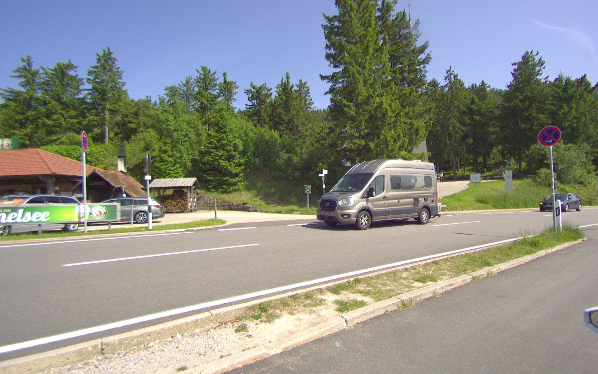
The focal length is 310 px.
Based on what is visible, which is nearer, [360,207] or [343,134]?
[360,207]

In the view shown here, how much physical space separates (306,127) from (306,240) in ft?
211

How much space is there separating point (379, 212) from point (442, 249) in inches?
179

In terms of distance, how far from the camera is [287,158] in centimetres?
3276

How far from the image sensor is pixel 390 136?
23.6 metres

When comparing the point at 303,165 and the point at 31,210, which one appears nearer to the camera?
the point at 31,210

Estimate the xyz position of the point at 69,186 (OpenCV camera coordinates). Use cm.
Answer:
(-1889, -18, 2500)

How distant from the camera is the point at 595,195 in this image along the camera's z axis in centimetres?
4174

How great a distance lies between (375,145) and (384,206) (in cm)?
1317

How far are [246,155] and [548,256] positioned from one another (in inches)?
1138

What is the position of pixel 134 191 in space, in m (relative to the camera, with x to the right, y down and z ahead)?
(-14.40, 0.21, 26.42)

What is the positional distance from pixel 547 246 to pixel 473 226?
427cm

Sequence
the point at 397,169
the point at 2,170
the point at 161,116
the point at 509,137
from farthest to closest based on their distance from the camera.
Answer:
the point at 509,137
the point at 161,116
the point at 2,170
the point at 397,169

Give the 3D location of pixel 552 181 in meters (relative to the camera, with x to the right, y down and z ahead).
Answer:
(31.98, -0.93, 39.07)

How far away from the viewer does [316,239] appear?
8529 mm

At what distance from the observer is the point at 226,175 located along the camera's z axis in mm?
29173

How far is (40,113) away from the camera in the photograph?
52.3m

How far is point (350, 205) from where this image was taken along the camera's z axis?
11190mm

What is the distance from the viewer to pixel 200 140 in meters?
34.9

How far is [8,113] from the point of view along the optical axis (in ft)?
200

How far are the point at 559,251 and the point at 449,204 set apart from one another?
1888 cm

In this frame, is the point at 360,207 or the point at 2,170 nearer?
the point at 360,207

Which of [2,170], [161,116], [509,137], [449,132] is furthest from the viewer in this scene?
[449,132]
